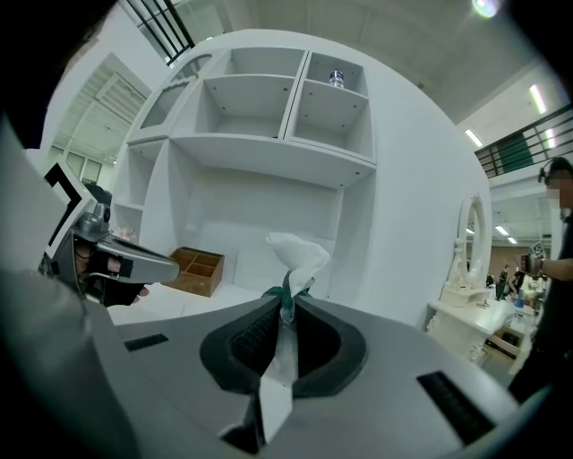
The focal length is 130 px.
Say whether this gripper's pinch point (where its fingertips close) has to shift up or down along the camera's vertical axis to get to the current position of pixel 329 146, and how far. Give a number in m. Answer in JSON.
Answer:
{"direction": "up", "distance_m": 0.287}

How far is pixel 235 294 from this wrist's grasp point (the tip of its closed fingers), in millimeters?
446

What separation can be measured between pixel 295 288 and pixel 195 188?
67.1cm

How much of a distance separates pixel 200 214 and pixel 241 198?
0.225 metres

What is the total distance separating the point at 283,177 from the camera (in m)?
0.597

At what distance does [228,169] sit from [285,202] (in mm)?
320

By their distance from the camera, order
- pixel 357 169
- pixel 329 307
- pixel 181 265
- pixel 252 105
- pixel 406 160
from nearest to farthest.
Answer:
pixel 329 307, pixel 406 160, pixel 357 169, pixel 181 265, pixel 252 105

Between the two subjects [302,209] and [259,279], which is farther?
[302,209]

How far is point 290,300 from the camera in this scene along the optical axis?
9.4 centimetres

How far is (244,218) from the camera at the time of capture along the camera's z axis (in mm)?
596

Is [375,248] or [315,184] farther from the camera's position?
[315,184]

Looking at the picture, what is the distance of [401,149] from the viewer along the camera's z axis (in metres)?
0.257

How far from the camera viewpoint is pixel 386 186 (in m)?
0.311

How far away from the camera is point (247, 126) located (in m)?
0.567

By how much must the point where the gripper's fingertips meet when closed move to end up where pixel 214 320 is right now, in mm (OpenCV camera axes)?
(-30, -7, -51)

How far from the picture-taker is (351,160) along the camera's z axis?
13.54 inches

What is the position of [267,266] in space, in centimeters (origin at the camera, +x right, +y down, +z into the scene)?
(-8.4, 15.4, 53.3)

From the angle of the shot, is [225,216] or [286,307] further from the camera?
[225,216]

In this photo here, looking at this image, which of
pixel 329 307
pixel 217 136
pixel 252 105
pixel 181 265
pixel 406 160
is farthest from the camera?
pixel 252 105

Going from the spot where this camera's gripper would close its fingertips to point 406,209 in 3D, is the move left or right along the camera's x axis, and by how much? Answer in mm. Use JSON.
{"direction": "right", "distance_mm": 270}

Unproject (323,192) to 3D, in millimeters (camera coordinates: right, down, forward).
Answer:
(164, -168, 600)

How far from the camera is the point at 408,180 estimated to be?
238 millimetres

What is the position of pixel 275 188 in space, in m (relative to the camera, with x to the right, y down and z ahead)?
(-0.058, -0.182, 0.598)

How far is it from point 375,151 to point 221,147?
49.8 cm

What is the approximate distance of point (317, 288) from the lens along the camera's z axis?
53.5 centimetres

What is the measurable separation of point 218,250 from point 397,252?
2.197ft

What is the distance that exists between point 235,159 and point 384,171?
1.668 feet
